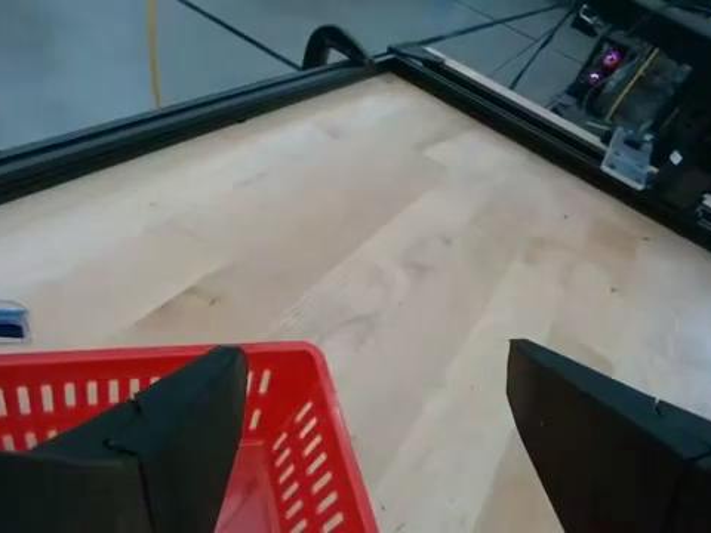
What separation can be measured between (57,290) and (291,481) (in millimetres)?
151

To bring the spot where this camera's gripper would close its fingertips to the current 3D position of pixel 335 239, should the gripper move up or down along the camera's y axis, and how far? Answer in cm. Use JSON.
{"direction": "up", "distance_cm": 3.9}

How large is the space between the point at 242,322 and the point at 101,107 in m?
1.945

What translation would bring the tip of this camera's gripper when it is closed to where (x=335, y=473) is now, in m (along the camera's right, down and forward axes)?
(-0.011, 0.051, 0.054)

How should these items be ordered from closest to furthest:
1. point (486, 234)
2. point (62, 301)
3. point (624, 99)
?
point (62, 301)
point (486, 234)
point (624, 99)

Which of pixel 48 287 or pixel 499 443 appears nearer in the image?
pixel 48 287

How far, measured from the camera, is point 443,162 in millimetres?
476

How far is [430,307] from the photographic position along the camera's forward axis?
12.49 inches

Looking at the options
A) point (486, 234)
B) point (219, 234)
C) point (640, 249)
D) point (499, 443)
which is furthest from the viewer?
point (640, 249)

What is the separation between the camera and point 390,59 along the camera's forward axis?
0.597 meters

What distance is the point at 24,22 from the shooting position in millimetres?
2101

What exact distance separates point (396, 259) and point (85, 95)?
1.994 m

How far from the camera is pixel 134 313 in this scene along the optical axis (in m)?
0.239

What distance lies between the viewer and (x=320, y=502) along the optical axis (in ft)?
0.555

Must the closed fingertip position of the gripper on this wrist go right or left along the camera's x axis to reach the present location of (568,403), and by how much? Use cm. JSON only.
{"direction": "right", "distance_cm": 3.2}

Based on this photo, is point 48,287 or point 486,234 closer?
point 48,287

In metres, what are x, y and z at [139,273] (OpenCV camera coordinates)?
(-0.119, 0.004, 0.258)

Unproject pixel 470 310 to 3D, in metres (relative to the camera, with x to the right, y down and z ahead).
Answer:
(0.077, 0.030, 0.328)

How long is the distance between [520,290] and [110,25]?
2.691 metres

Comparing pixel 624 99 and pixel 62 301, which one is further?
pixel 624 99

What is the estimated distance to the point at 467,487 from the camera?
0.761ft

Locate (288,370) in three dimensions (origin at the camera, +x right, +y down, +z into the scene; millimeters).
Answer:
(-27, 41, 189)

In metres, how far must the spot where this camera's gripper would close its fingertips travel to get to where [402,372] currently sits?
0.167

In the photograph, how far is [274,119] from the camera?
0.430 metres

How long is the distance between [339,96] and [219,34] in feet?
8.424

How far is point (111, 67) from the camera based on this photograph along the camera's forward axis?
2071 mm
